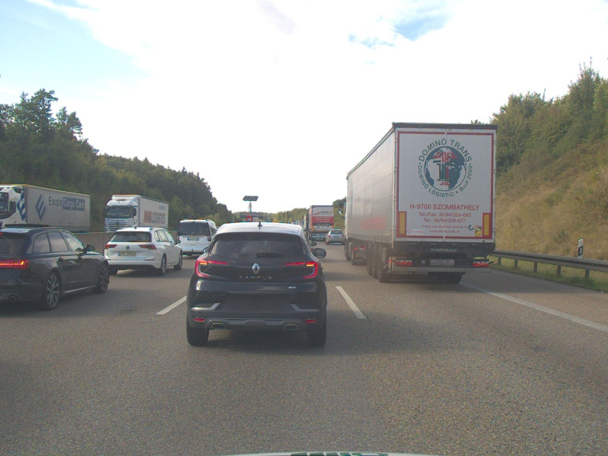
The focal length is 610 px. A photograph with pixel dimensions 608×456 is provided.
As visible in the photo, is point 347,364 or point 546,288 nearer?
point 347,364

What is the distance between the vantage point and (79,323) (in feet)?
31.7

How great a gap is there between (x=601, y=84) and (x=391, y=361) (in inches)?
1977

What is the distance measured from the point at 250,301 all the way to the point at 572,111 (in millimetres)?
55002

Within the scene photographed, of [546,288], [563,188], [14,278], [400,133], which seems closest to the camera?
[14,278]

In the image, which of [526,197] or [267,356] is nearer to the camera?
[267,356]

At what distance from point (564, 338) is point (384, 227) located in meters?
8.38

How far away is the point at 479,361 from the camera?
714cm

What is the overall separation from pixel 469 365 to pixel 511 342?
1826mm

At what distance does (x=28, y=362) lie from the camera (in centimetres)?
677

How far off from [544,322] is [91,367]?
7383mm

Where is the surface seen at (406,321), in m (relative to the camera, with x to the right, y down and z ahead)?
(1.70, 1.49, 10.23)

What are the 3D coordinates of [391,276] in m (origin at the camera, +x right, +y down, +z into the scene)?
(2.53, 1.33, 17.63)

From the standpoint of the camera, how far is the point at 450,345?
8031 mm

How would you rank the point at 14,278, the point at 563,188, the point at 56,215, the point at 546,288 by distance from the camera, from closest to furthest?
the point at 14,278, the point at 546,288, the point at 563,188, the point at 56,215

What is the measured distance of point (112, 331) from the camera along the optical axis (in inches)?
351

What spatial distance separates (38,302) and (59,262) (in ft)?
2.67

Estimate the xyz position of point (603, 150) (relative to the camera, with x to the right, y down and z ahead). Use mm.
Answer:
(20922, -5176, 42716)

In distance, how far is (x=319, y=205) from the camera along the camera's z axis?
69677mm

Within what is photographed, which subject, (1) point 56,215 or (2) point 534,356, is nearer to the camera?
(2) point 534,356

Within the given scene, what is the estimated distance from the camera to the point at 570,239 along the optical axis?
2854 centimetres

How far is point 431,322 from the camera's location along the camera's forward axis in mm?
10038

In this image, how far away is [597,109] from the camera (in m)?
49.2
